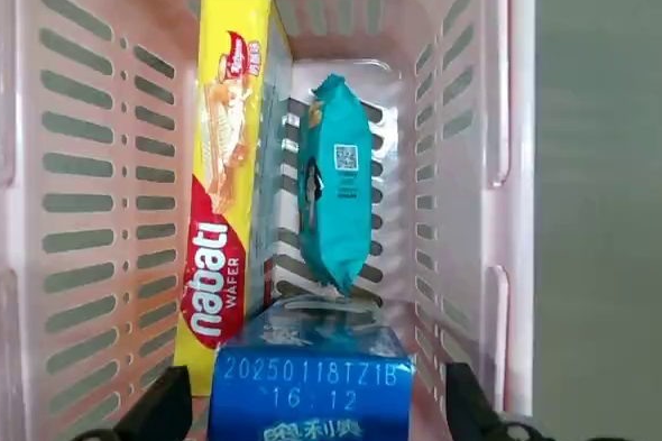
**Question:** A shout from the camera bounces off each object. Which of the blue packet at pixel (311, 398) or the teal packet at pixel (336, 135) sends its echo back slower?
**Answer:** the teal packet

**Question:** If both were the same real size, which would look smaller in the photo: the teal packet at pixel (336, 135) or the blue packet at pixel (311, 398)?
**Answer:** the teal packet

